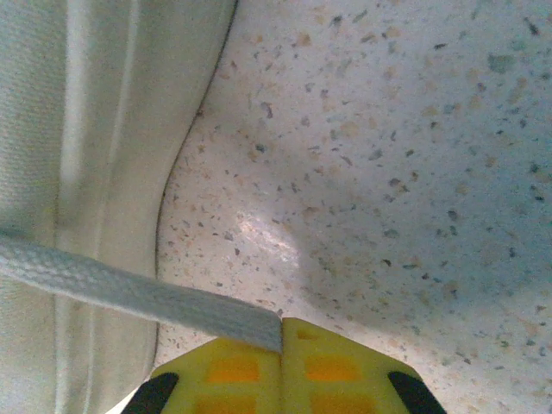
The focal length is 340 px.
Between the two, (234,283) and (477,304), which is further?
(234,283)

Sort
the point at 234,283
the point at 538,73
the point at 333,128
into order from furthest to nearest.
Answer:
the point at 234,283 → the point at 333,128 → the point at 538,73

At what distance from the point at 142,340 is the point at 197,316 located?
0.245 ft

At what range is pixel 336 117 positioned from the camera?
84mm

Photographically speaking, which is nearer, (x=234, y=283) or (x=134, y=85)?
(x=134, y=85)

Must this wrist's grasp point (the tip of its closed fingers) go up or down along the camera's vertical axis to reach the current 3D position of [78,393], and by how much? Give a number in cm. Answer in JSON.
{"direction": "down", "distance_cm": 2.7}

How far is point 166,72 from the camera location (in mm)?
81

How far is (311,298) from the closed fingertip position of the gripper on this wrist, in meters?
0.016

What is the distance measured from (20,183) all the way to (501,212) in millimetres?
101

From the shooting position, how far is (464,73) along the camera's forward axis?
0.070 metres

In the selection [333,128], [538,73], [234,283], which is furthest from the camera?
[234,283]

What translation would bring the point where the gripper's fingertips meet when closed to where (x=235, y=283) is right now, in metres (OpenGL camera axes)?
(-0.016, 0.010, -0.022)

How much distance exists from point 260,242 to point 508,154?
0.223ft

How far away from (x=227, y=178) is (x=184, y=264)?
4.0 centimetres

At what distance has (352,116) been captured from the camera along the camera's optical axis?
0.082m

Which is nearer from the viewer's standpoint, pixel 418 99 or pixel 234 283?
pixel 418 99

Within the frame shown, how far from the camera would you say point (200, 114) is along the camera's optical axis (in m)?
0.101

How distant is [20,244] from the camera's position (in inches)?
2.60

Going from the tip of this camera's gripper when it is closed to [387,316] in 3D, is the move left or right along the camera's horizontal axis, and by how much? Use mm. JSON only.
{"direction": "right", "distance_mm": 29}

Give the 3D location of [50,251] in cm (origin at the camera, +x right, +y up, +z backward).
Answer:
(-4.6, -0.8, -6.7)

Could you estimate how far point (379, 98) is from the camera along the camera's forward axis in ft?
0.257

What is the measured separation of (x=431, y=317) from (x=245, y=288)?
5.7cm

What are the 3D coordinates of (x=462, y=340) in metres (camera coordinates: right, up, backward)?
(0.048, -0.033, -0.086)

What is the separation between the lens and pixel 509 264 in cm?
7.6

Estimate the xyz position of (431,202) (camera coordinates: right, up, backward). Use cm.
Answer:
(3.7, 0.2, -8.0)

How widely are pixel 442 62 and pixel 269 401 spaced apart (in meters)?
0.074

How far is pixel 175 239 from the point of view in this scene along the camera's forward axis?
0.121m
